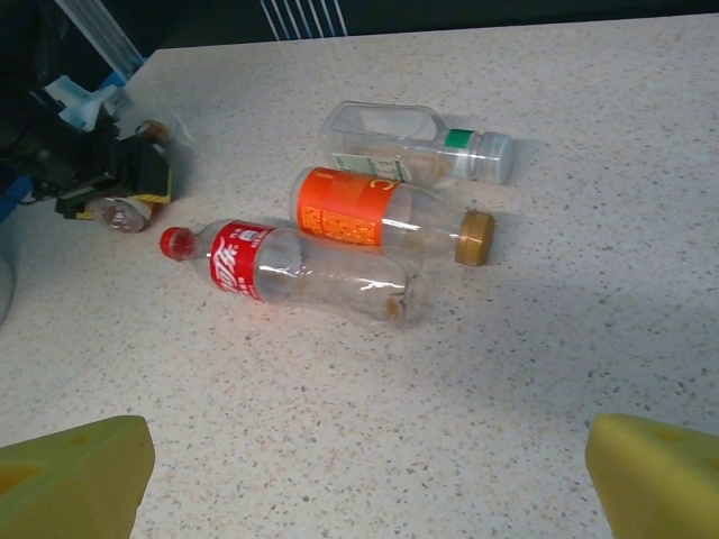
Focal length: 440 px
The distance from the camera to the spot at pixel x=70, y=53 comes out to 694 millimeters.
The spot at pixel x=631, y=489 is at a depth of 79 millimeters.
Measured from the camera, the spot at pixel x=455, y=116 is 434 millimeters away.
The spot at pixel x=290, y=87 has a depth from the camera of 549 millimeters.
